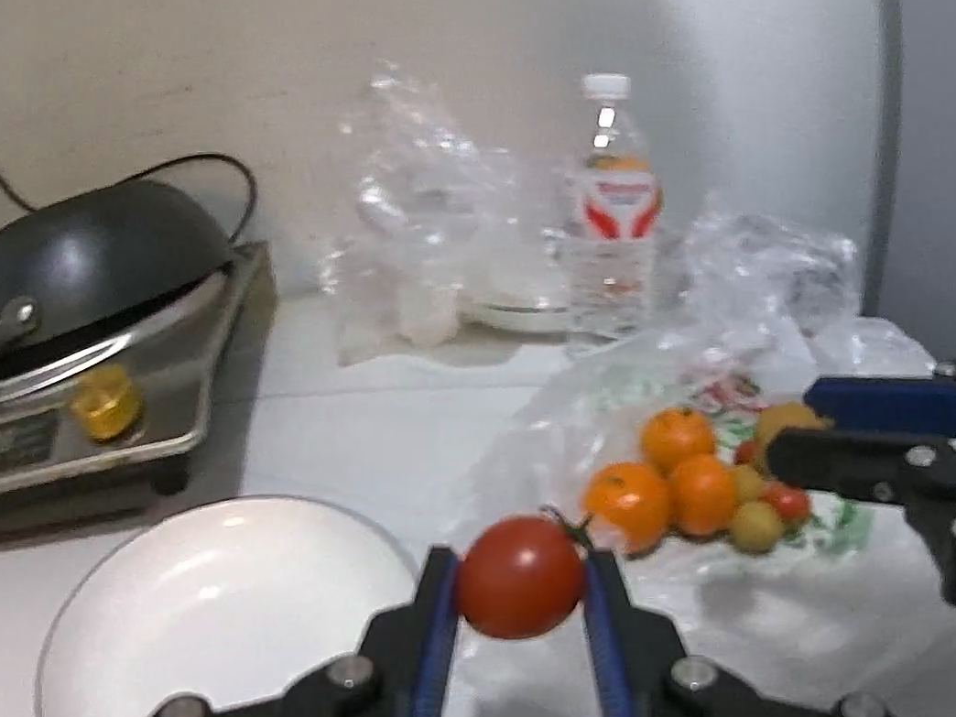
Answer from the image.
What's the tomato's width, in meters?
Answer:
roughly 0.026 m
